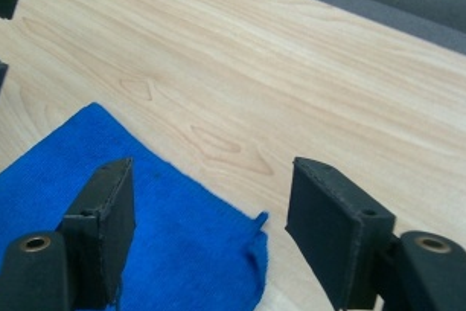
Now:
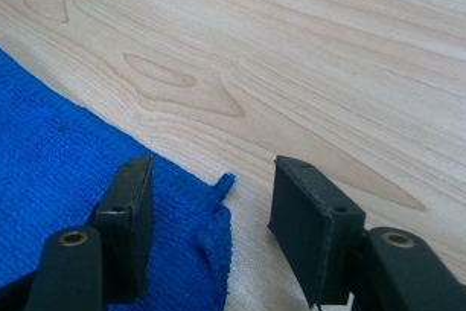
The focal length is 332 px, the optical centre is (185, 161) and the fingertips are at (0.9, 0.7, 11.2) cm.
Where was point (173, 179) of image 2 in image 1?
[230, 213]
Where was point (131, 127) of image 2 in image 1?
[199, 177]
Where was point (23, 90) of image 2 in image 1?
[130, 149]
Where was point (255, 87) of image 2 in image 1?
[280, 156]
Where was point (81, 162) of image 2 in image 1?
[170, 198]
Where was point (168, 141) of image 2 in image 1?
[223, 188]
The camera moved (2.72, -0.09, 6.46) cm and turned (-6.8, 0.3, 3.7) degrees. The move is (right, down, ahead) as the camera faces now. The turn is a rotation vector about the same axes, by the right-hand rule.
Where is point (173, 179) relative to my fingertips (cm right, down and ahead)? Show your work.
Same point in image 1: (230, 213)
Lens distortion: small
With the camera's turn undone = (230, 213) rotated by (6.8, -0.3, -3.7) degrees = (230, 170)
Parallax in x = 230 − 173 = 57 px
Pixels from centre = 230 − 185 = 45 px
Depth = (focal length × move right − pixels from centre × move ahead) ÷ parallax = (332 × 2.72 − 45 × 6.46) ÷ 57 = (903.04 − 290.7) ÷ 57 = 612.34 ÷ 57 = 10.7 cm
Right of the camera = (x − centre x) × depth ÷ focal length = (173 − 185) × 10.7 ÷ 332 = -0.4 cm
Down from the camera = (y − centre y) × depth ÷ focal length = (179 − 161) × 10.7 ÷ 332 = 0.6 cm
From the fingertips = (right, down, depth) − fingertips = (-0.4, 0.6, 10.7) − (0.9, 0.7, 11.2) = (-1.3, -0.1, -0.5) cm
Would closing now pinch that exact spot? yes
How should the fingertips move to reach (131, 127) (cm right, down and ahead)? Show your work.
Same point in image 1: (199, 177)
Lens distortion: small
With the camera's turn undone = (199, 177) rotated by (6.8, -0.3, -3.7) degrees = (197, 137)
Parallax in x = 197 − 131 = 66 px
Pixels from centre = 197 − 185 = 12 px
Depth = (focal length × move right − pixels from centre × move ahead) ÷ parallax = (332 × 2.72 − 12 × 6.46) ÷ 66 = (903.04 − 77.52) ÷ 66 = 825.52 ÷ 66 = 12.5 cm
Right of the camera = (x − centre x) × depth ÷ focal length = (131 − 185) × 12.5 ÷ 332 = -2.0 cm
Down from the camera = (y − centre y) × depth ÷ focal length = (127 − 161) × 12.5 ÷ 332 = -1.3 cm
From the fingertips = (right, down, depth) − fingertips = (-2.0, -1.3, 12.5) − (0.9, 0.7, 11.2) = (-2.9, -2.0, 1.3) cm
Would closing now pinch that exact spot? no
